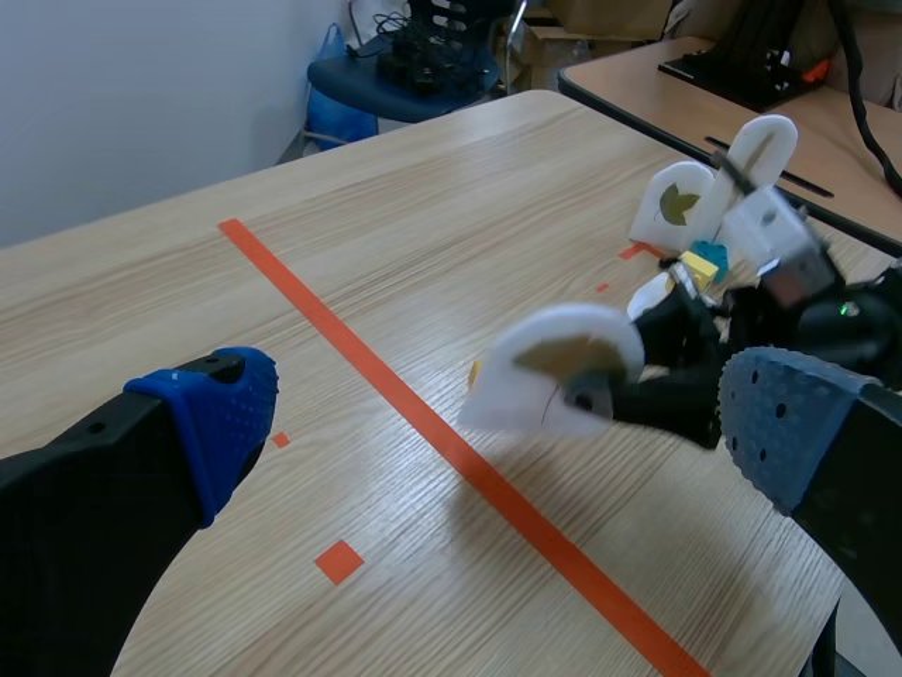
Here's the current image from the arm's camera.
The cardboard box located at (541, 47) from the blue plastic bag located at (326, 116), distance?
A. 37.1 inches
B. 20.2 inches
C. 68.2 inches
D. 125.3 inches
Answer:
A
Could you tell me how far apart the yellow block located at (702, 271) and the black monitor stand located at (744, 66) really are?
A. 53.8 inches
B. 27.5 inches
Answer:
B
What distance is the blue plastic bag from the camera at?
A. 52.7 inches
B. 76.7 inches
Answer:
B
